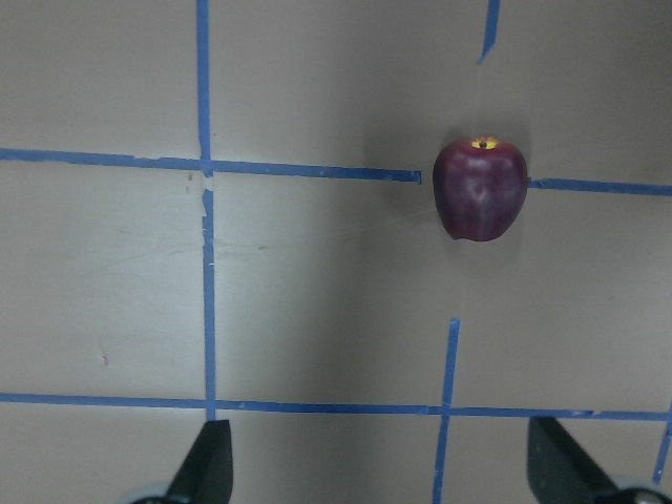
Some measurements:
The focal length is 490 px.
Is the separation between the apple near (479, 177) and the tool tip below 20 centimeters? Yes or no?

no

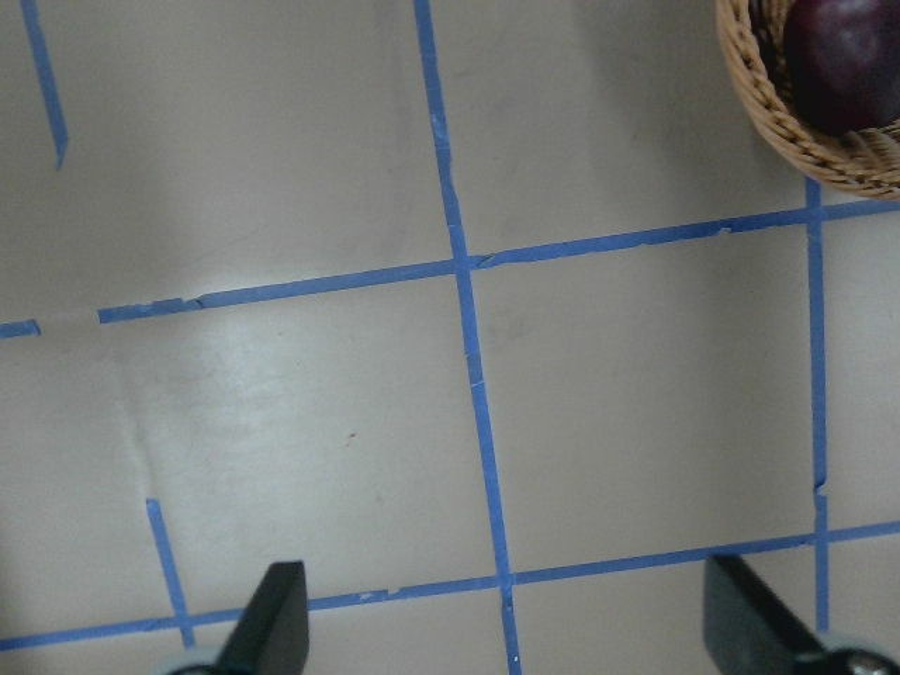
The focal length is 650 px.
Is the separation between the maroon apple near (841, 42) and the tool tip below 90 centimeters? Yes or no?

yes

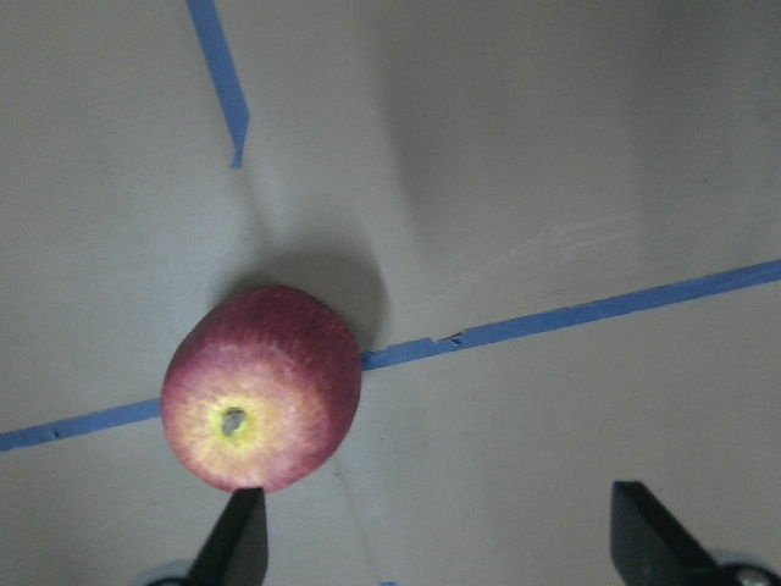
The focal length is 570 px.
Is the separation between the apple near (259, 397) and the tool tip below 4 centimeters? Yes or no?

no

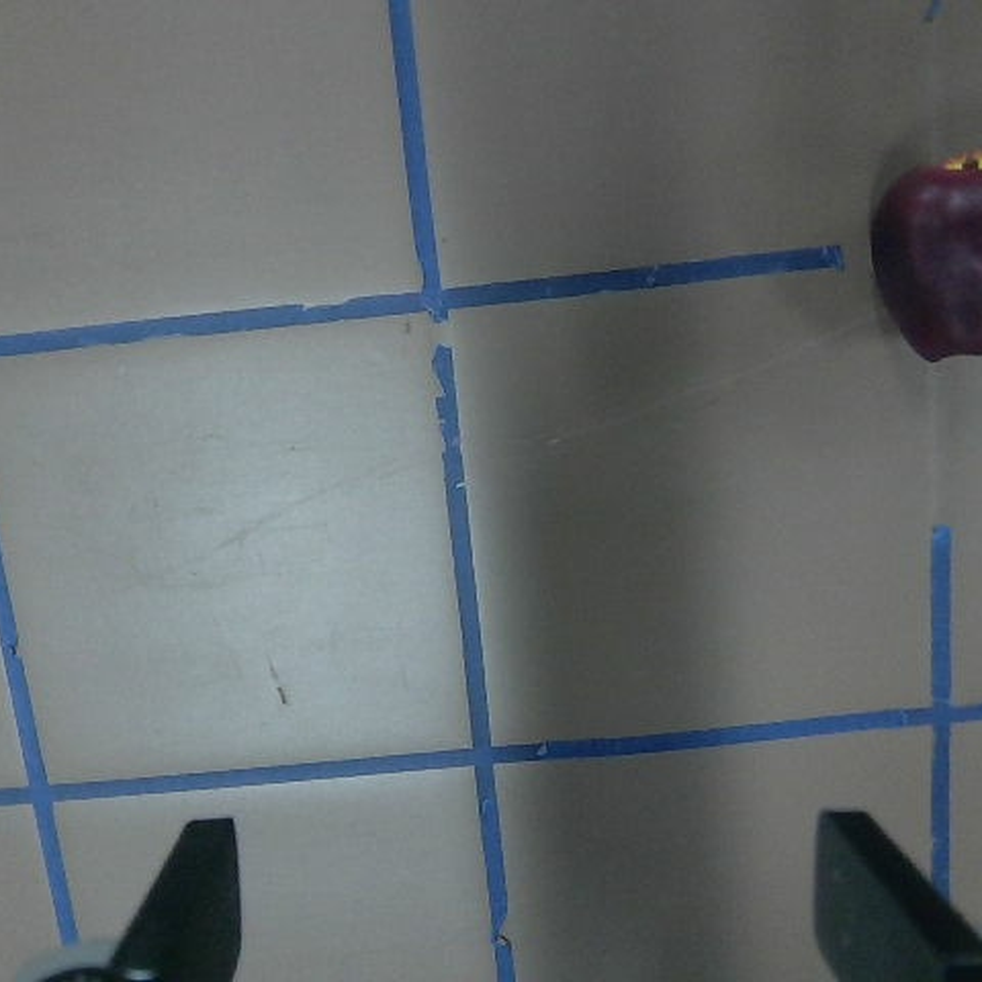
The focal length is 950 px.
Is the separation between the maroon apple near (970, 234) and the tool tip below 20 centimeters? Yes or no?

no

